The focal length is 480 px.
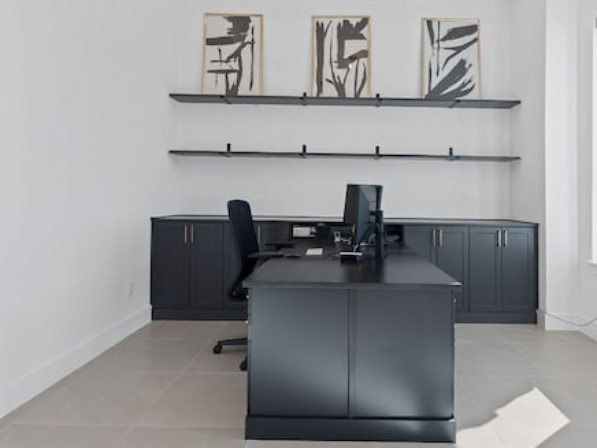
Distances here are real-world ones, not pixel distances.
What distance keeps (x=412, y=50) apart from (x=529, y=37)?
1218 mm

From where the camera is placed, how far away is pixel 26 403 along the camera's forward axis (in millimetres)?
3061

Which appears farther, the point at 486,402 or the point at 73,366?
the point at 73,366

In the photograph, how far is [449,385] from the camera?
2.35 m

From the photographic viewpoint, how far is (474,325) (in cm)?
460

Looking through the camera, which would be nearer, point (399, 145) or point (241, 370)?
point (241, 370)

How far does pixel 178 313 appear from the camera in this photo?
4.95m

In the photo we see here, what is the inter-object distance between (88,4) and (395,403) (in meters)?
3.40

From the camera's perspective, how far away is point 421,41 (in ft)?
16.9

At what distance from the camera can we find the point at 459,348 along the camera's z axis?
3920 millimetres

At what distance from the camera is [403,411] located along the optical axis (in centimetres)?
240

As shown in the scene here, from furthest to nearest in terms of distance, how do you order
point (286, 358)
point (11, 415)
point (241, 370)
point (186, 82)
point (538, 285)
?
point (186, 82) > point (538, 285) > point (241, 370) > point (11, 415) > point (286, 358)

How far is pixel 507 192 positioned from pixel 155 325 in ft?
12.8

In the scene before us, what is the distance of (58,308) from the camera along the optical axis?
11.1 feet

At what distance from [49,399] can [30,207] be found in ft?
3.76

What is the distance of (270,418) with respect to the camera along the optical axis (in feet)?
8.12

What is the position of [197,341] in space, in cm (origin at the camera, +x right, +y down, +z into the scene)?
(-83, 98, 423)

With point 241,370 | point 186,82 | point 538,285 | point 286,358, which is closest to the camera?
point 286,358

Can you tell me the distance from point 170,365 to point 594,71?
13.8 feet

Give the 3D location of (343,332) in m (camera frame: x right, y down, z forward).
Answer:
(0.23, 0.53, 2.41)

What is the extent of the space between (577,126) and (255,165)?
3.28 metres

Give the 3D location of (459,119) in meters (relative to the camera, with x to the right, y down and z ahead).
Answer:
(1.79, -1.16, 5.16)

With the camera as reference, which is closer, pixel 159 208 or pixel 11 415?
pixel 11 415
